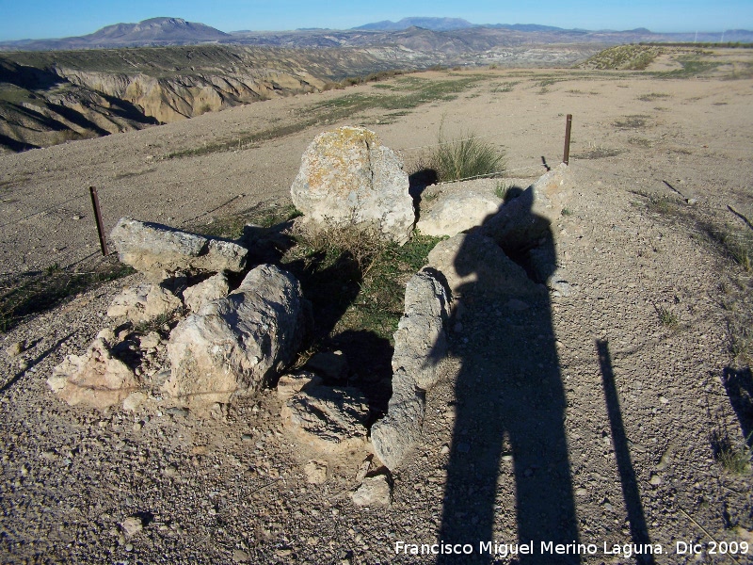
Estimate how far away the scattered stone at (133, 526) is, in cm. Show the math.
Edges: (121, 526), (143, 526)
Actual span ≈ 13.1 cm
Apparent span = 143 − 121 = 22 px
Focal length ≈ 510 px
Depth = focal length × actual span / apparent span = 510 × 13.1 / 22 = 303.7 cm
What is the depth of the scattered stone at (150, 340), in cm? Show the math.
Edges: (139, 340), (162, 340)
Actual span ≈ 19.2 cm
Apparent span = 162 − 139 = 23 px
Depth = focal length × actual span / apparent span = 510 × 19.2 / 23 = 425.7 cm
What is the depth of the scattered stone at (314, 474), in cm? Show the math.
Edges: (315, 461), (315, 485)
Actual span ≈ 15.4 cm
Apparent span = 485 − 461 = 24 px
Depth = focal length × actual span / apparent span = 510 × 15.4 / 24 = 327.2 cm
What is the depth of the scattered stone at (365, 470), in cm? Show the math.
Edges: (372, 455), (356, 480)
Actual span ≈ 19.3 cm
Apparent span = √((372 − 356)² + (480 − 455)²) = 30 px
Depth = focal length × actual span / apparent span = 510 × 19.3 / 30 = 328.1 cm
